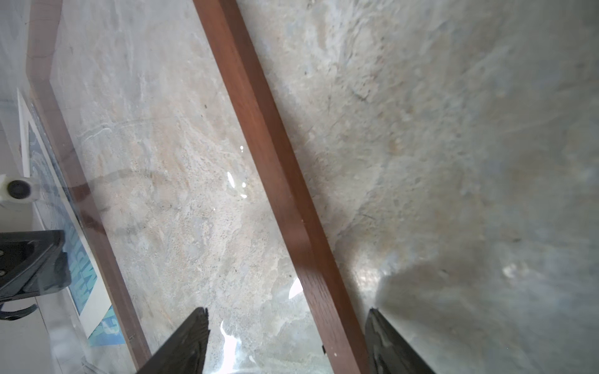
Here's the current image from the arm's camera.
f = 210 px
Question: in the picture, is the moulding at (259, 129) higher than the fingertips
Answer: Yes.

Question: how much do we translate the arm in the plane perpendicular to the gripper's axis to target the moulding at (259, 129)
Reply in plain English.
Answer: 14 mm to the left and 70 mm up.

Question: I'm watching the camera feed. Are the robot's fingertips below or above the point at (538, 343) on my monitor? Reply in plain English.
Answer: In the image, the robot's fingertips are above the point at (538, 343).

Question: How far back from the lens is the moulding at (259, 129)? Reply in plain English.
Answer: Approximately 107 mm.

